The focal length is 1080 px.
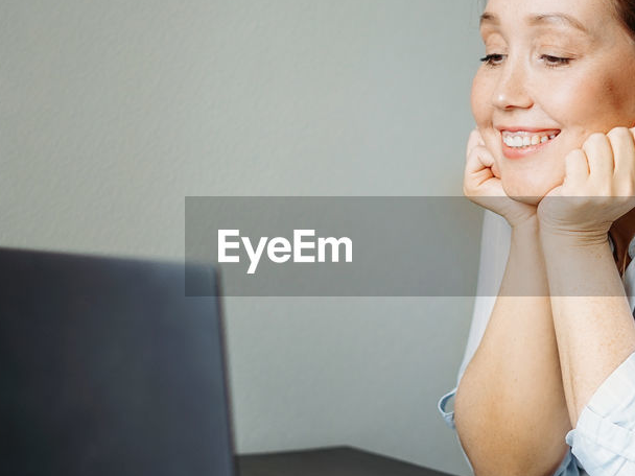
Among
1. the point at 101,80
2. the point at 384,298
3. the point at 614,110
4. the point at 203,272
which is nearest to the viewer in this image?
the point at 203,272

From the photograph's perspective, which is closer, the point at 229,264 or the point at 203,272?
the point at 203,272

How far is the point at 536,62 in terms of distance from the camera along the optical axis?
1.17 m

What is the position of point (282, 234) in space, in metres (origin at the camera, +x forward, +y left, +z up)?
(1.57, 0.05, 0.01)

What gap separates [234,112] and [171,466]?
935 millimetres

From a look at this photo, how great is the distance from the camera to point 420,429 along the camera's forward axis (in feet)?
5.61

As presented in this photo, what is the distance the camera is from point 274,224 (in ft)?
5.12

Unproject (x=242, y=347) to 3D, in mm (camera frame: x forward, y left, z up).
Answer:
(1556, 107, -157)

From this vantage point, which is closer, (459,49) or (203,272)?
(203,272)

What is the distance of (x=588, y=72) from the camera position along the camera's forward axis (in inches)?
45.4

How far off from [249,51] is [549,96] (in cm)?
51

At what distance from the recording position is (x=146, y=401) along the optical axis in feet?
2.10

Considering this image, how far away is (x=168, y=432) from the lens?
63 centimetres

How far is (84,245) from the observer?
4.62ft

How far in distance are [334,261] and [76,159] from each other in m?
0.42

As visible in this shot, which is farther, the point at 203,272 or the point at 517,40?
the point at 517,40

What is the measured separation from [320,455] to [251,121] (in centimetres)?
48

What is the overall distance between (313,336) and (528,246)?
1.55 ft

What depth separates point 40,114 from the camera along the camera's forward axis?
4.51 ft

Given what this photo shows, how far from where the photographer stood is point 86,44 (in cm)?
140

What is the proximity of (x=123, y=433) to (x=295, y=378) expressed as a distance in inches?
37.3

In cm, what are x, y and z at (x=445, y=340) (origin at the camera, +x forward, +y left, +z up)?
(174, -21, -17)

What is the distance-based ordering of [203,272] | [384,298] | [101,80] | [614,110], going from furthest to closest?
1. [384,298]
2. [101,80]
3. [614,110]
4. [203,272]
